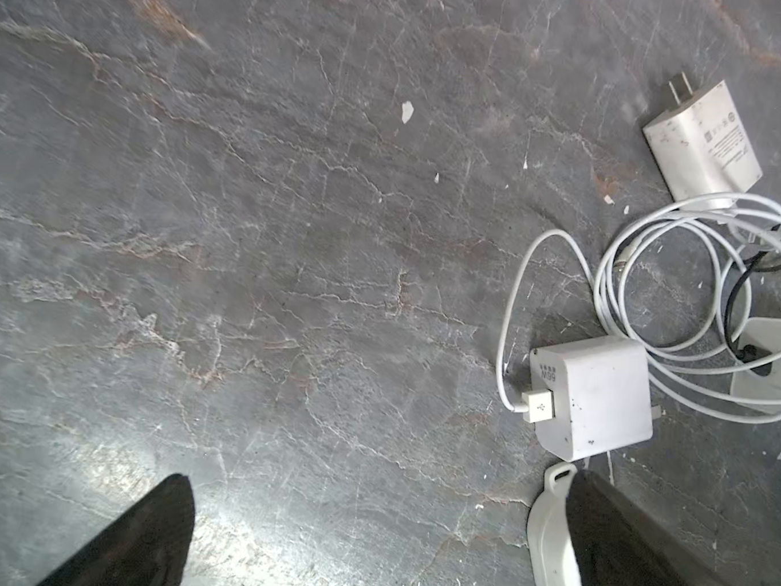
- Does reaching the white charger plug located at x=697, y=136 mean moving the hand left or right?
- right
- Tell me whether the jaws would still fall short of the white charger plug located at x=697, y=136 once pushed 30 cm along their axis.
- no
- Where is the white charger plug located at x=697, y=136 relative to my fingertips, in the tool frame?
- 17.6 cm to the right, 5.8 cm up, 15.8 cm forward
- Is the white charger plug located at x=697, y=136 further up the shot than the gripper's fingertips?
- yes
